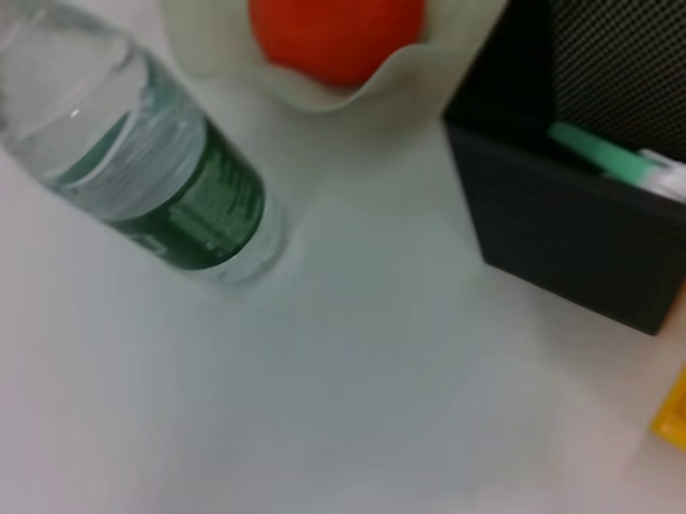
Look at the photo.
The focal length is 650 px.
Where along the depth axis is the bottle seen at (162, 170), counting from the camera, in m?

0.217 m.

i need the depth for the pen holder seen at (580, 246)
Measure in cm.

20.1 cm.

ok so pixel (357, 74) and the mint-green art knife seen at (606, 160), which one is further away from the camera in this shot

Pixel (357, 74).

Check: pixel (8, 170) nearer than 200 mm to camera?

No.

